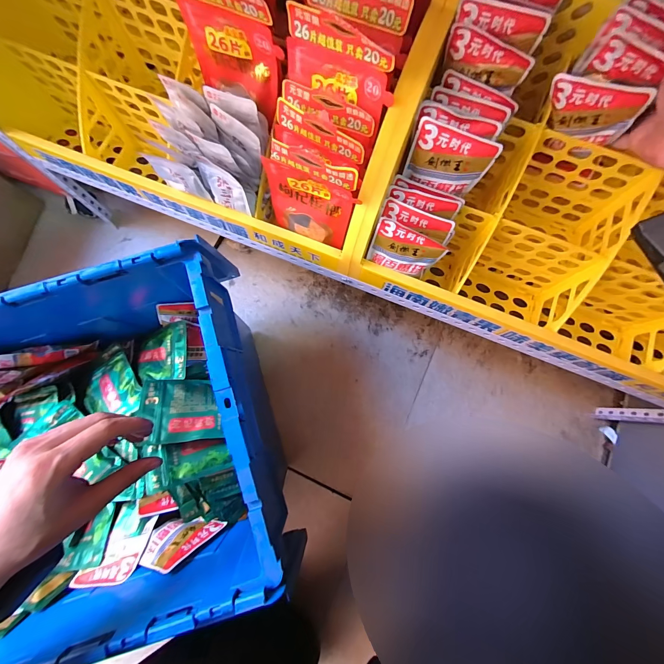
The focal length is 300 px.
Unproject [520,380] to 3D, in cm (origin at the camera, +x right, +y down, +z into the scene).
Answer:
(44.6, 11.4, 70.3)

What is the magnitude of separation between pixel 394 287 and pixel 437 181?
0.160 m

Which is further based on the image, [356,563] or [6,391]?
[356,563]

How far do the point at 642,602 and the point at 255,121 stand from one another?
0.972m

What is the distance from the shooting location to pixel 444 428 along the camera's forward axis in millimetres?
678

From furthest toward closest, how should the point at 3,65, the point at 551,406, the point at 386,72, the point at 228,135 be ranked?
the point at 551,406
the point at 3,65
the point at 228,135
the point at 386,72

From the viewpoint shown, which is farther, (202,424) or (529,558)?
(529,558)

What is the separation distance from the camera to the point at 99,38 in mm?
469

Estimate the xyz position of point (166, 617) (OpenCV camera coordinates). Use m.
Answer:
(-0.169, 0.292, 0.304)

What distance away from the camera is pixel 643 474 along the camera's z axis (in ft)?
1.888

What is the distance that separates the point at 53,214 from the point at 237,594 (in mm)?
951

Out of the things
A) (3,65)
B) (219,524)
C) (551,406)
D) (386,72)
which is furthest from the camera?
(551,406)

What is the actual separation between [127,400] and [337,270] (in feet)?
1.296

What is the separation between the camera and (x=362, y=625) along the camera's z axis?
0.560 m

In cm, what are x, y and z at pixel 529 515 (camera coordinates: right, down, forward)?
(40.8, 37.8, 61.3)

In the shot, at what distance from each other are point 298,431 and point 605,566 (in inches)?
24.25

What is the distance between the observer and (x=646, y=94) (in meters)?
0.310

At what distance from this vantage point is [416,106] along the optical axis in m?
0.340

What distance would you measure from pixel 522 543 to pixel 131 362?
0.826 metres

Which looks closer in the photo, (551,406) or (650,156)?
(650,156)

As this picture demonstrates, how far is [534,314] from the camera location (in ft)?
1.673

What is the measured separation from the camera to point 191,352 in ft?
1.592

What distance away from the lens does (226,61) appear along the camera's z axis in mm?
389
